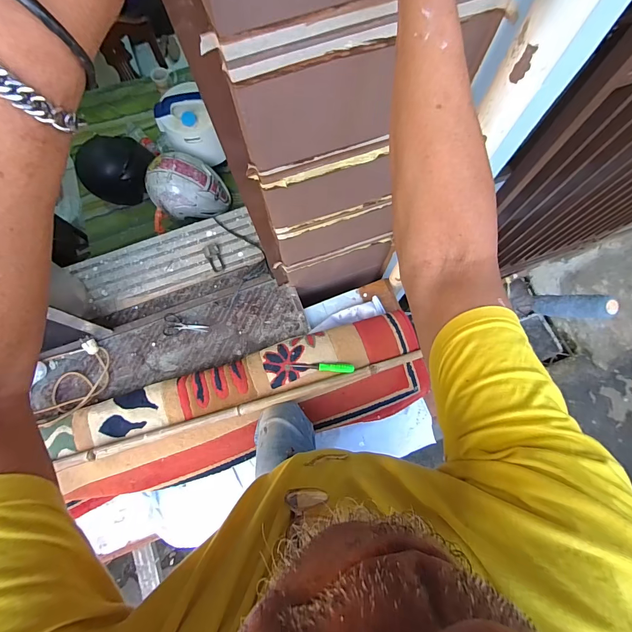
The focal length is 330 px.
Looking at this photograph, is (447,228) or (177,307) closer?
(447,228)

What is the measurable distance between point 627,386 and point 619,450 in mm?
372

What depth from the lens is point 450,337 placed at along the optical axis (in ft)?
0.842

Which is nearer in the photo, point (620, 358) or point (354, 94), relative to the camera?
point (354, 94)

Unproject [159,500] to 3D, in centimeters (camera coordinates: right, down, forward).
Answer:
(-44.0, 52.0, 94.4)

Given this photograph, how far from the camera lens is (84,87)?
0.623 feet

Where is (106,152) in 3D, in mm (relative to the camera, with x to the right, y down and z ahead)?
(-875, -680, 1393)

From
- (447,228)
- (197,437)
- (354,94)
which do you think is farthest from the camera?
(197,437)

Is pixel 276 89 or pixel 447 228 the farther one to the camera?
pixel 276 89

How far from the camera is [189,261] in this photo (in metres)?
1.137

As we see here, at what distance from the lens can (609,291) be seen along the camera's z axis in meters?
2.126

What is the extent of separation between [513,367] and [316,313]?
87.2 centimetres

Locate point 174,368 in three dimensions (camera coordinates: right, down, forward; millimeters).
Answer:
(-437, 162, 1035)

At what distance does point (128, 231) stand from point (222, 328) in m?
0.807

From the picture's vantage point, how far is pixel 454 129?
10.40 inches

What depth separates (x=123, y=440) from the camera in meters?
0.865

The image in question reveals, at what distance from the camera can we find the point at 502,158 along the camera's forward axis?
0.744 metres

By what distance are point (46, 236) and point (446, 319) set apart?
28.0 cm

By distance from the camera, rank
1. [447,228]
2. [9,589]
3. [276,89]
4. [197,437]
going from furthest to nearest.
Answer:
[197,437] → [276,89] → [447,228] → [9,589]

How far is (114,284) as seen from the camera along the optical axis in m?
1.113

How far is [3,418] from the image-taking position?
199mm

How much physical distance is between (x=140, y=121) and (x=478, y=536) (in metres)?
2.100

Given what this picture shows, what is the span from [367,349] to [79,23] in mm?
843
